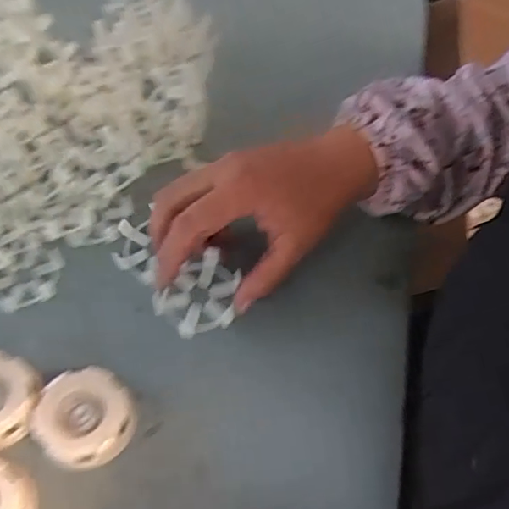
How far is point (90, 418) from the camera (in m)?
0.345
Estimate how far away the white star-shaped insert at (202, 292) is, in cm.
38.1
